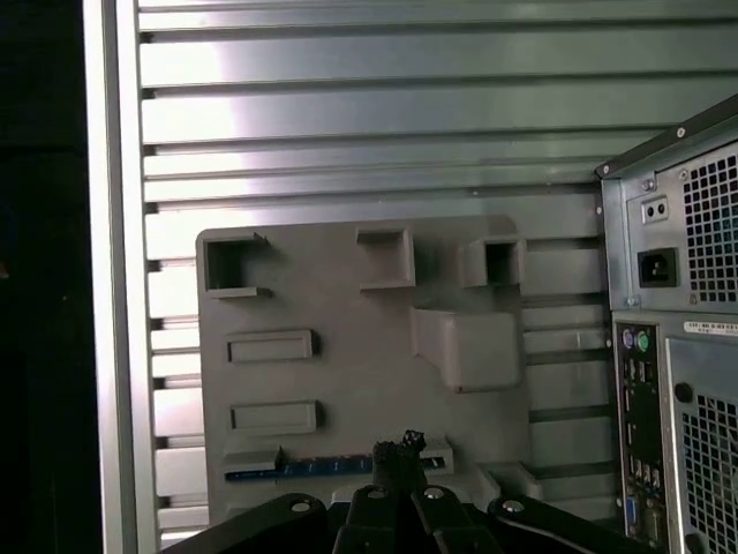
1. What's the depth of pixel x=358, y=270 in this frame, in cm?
The estimated depth of pixel x=358, y=270 from the camera is 30.4 centimeters.
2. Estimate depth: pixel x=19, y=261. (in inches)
Looking through the camera, pixel x=19, y=261 is about 41.6 inches away.
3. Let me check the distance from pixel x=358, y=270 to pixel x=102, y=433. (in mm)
The distance separating pixel x=358, y=270 and pixel x=102, y=433 is roughly 202 millimeters.
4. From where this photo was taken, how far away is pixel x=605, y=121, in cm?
Relative to the camera, pixel x=605, y=121 sits at a depth of 32.5 centimeters.
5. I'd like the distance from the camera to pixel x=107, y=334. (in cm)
Pixel x=107, y=334 lies at roughly 30.3 centimeters from the camera.
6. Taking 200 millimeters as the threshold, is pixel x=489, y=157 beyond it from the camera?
yes
